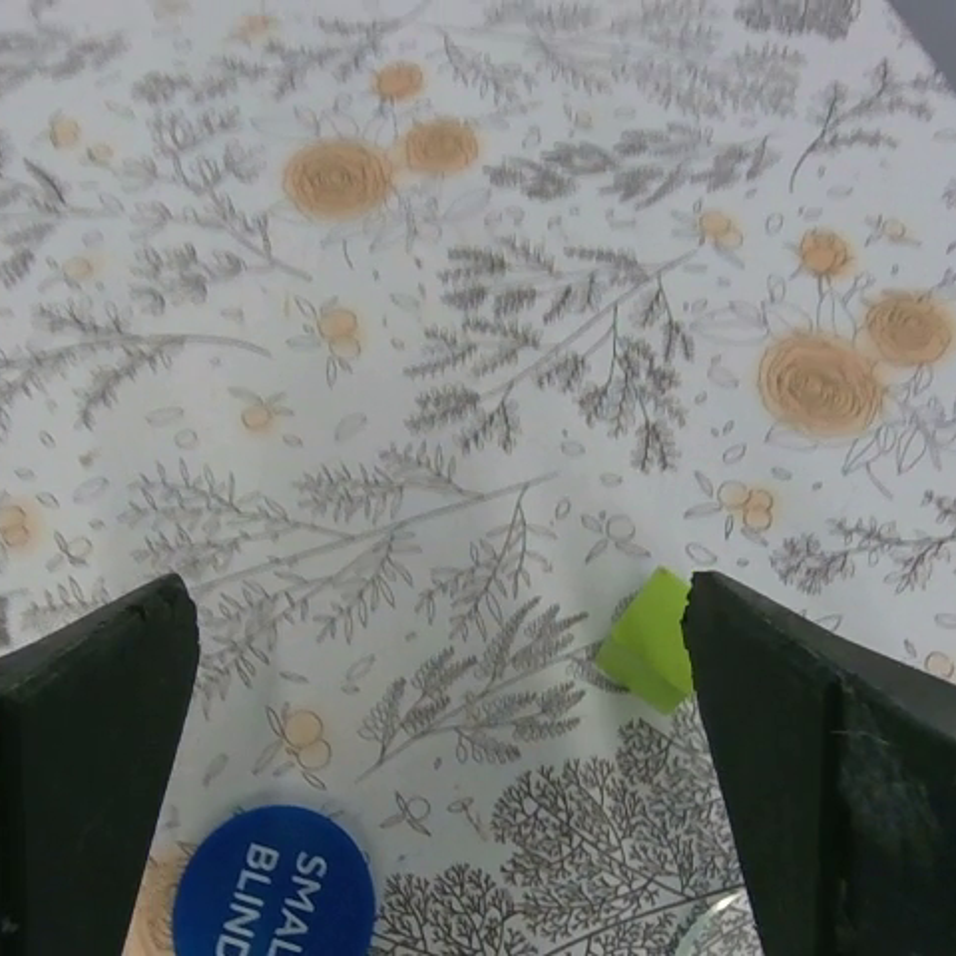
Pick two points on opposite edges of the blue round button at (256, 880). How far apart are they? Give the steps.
Physical size ≈ 4.7 cm
Endpoints: (180, 880), (371, 880)
Apparent size = 371 − 180 = 191 px
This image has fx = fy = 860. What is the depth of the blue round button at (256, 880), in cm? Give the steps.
Depth = focal length × physical size / apparent size = 860 × 4.7 / 191 = 21.2 cm
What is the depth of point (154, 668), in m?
0.129
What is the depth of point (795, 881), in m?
0.103
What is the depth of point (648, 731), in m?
0.228
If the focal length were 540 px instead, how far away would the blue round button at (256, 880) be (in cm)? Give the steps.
Depth = focal length × physical size / apparent size = 540 × 4.7 / 191 = 13.3 cm
